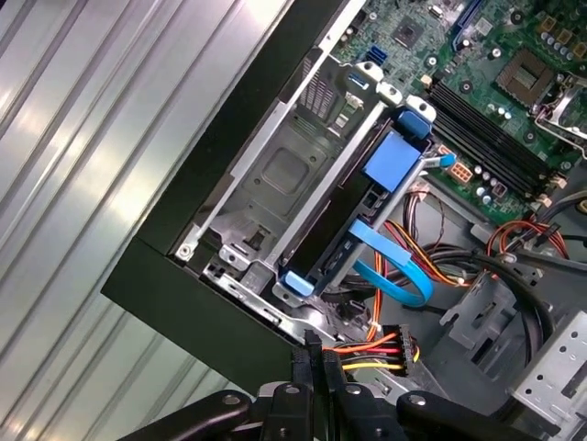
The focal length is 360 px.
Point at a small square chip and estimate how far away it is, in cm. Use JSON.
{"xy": [526, 75], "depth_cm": 32.4}
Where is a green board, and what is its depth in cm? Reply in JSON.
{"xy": [492, 31], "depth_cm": 32.2}
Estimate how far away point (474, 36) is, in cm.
32.2
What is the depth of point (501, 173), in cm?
32.6
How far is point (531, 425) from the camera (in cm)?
21.4
